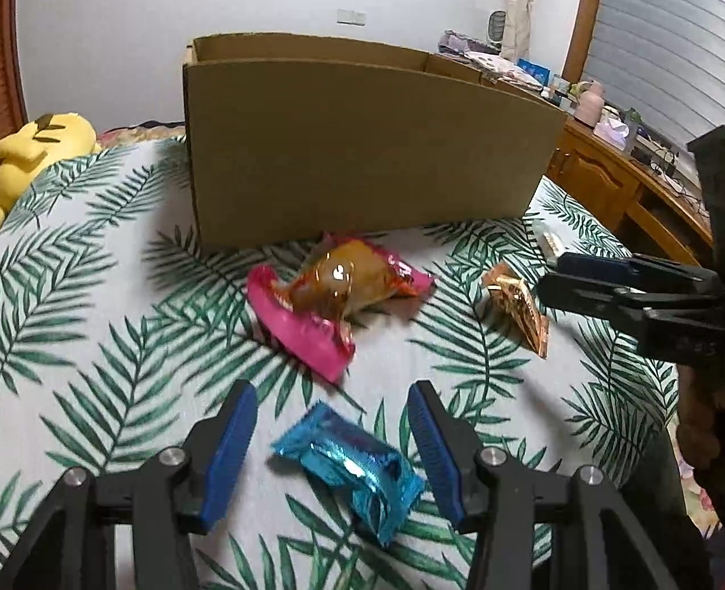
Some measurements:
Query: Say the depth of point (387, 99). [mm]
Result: 179 millimetres.
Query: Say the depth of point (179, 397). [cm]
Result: 14.1 centimetres.
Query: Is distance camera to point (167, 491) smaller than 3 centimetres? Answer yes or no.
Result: No.
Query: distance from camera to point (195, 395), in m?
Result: 0.144 metres.
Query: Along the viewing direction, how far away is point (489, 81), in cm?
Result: 31.6 centimetres.
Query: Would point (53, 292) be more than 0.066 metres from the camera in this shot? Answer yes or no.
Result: Yes.
